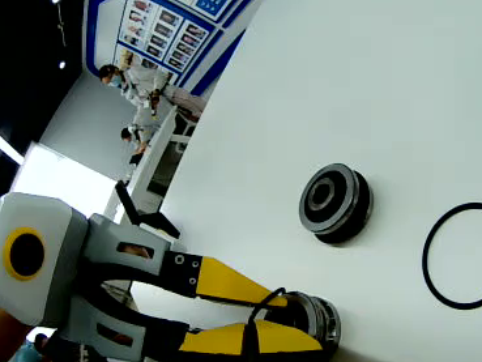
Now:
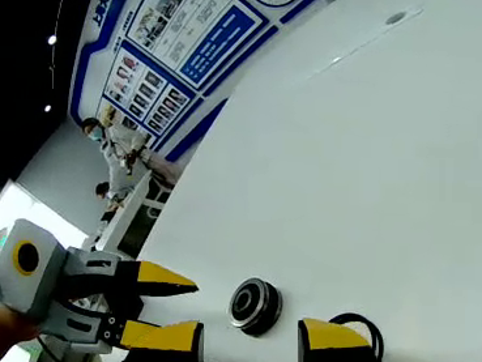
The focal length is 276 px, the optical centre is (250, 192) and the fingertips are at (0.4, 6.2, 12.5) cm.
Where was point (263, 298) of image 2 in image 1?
[352, 188]
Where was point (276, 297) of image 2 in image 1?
[366, 189]
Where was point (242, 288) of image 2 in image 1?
[317, 178]
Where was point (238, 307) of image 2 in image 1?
[315, 204]
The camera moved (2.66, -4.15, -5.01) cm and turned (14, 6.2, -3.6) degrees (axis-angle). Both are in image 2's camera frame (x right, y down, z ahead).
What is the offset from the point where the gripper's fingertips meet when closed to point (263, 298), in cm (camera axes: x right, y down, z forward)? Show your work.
In image 1: (352, 188)
Lens distortion: small
Corrected for the turn = (352, 188) rotated by (-14, -6.2, 3.6) degrees = (319, 261)
Parallax in x = 319 − 263 = 56 px
Pixels from centre = 319 − 250 = 69 px
Depth = (focal length × move right − pixels from centre × move ahead) / parallax = (276 × 2.66 − 69 × (-5.01)) / 56 = (734.16 − (-345.69)) / 56 = 1079.85 / 56 = 19.3 cm
Right of the camera ≈ 0.9 cm
Down from the camera ≈ 7.8 cm
Offset = (right, down, depth) − fingertips = (0.9, 7.8, 19.3) − (0.4, 6.2, 12.5) = (0.5, 1.6, 6.8) cm
Between the fingers? no
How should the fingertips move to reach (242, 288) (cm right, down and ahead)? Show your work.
In image 1: (317, 178)
Lens distortion: small
Corrected for the turn = (317, 178) rotated by (-14, -6.2, 3.6) degrees = (286, 249)
Parallax in x = 286 − 242 = 44 px
Pixels from centre = 286 − 250 = 36 px
Depth = (focal length × move right − pixels from centre × move ahead) / parallax = (276 × 2.66 − 36 × (-5.01)) / 44 = (734.16 − (-180.36)) / 44 = 914.52 / 44 = 20.8 cm
Right of the camera ≈ -0.7 cm
Down from the camera ≈ 7.5 cm
Offset = (right, down, depth) − fingertips = (-0.7, 7.5, 20.8) − (0.4, 6.2, 12.5) = (-1.1, 1.3, 8.3) cm
Between the fingers? no
